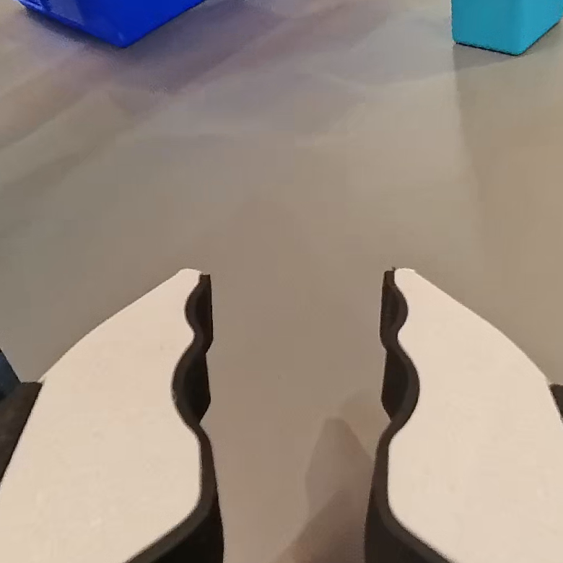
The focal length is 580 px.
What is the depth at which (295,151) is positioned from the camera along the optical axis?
29.1 cm

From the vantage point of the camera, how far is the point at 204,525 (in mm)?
69

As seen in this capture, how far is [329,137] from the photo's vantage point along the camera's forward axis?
29.1cm

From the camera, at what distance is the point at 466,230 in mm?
226

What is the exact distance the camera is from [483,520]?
0.224 ft

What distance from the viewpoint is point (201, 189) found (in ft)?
0.946

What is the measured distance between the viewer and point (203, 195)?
0.285 m

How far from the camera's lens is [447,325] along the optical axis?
0.105 meters

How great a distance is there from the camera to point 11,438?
82 mm
